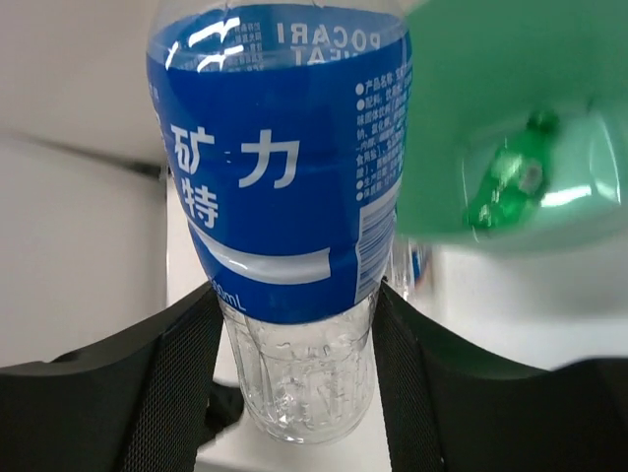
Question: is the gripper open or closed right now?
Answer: it's closed around a bottle.

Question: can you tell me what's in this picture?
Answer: a black gripper is holding a clear plastic bottle with a blue label, with a green bin containing a green bottle in the blurry background.

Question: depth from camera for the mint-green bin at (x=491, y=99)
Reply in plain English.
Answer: That's 449 mm.

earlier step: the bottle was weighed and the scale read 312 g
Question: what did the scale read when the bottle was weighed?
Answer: it read 312 g

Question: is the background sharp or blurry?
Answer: blurry

